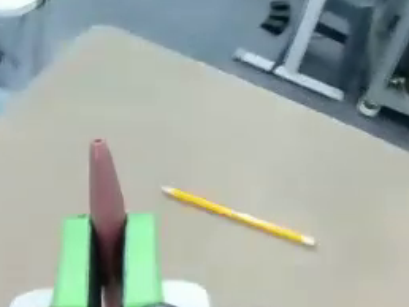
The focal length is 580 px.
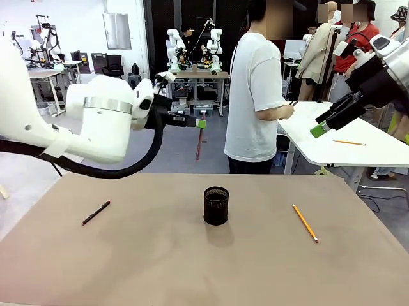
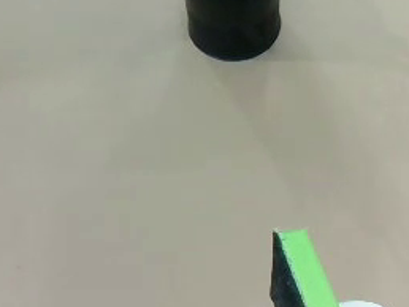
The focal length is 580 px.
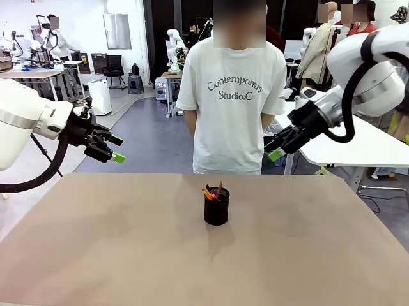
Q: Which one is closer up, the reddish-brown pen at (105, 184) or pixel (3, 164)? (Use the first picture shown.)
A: the reddish-brown pen at (105, 184)
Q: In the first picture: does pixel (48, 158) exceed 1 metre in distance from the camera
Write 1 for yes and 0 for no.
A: 0
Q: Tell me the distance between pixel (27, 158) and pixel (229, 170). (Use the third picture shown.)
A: 0.17 metres
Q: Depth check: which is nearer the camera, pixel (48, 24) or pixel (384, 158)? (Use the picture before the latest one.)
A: pixel (384, 158)
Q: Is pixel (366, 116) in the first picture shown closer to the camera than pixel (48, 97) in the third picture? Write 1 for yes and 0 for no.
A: 0
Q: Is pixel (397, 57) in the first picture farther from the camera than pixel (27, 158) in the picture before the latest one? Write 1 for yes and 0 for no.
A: 1
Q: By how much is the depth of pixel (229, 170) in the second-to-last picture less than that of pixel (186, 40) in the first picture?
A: 2.15 metres
